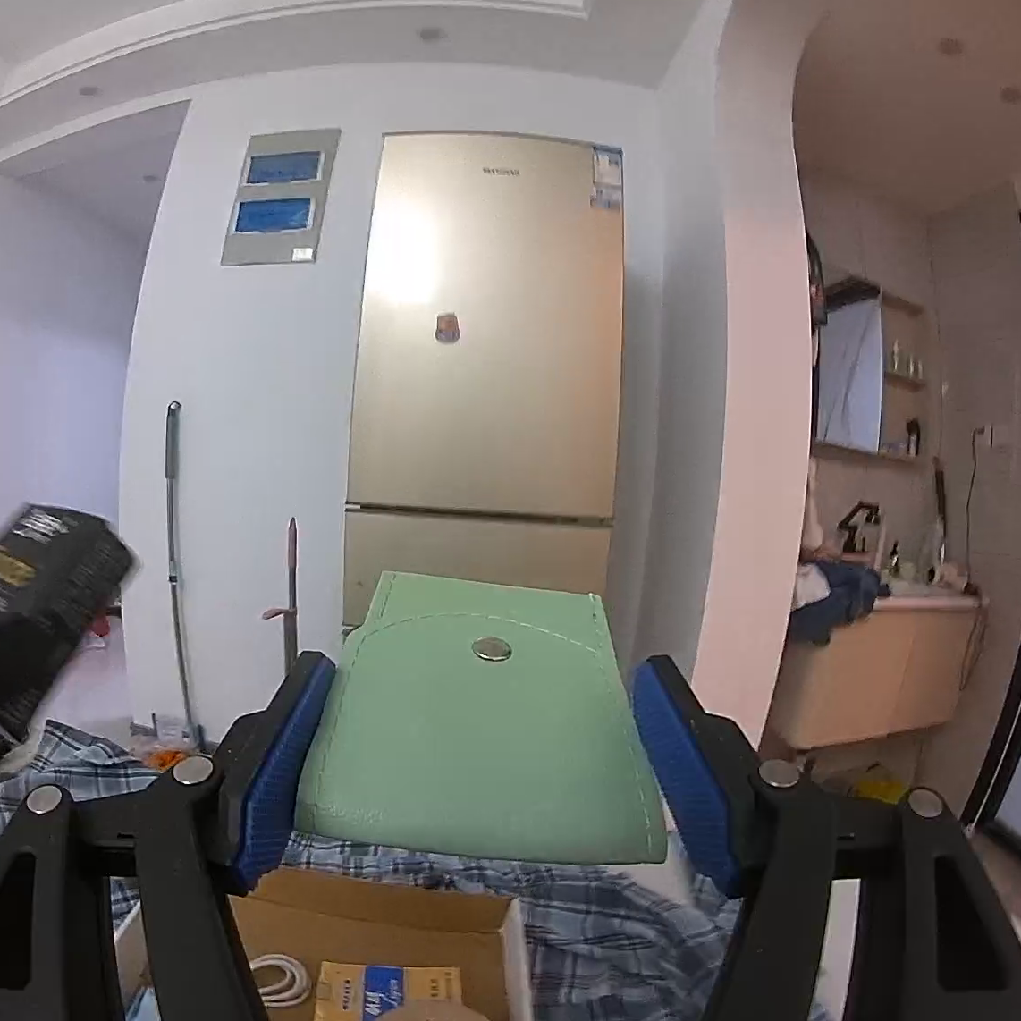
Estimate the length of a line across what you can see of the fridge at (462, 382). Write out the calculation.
True size ≈ 51.4 cm
Endpoints: (355, 376), (618, 391)
Size in the image = √((618 - 355)² + (391 - 376)²) = 263 px
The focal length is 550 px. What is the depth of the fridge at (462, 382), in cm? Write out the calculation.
Depth = focal length × true size / size in the image = 550 × 51.4 / 263 = 107.5 cm
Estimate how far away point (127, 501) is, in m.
1.55
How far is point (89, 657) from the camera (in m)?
2.16
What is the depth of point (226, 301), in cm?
149.4
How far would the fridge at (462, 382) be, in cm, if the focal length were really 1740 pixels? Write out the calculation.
Depth = focal length × true size / size in the image = 1740 × 51.4 / 263 = 340.1 cm
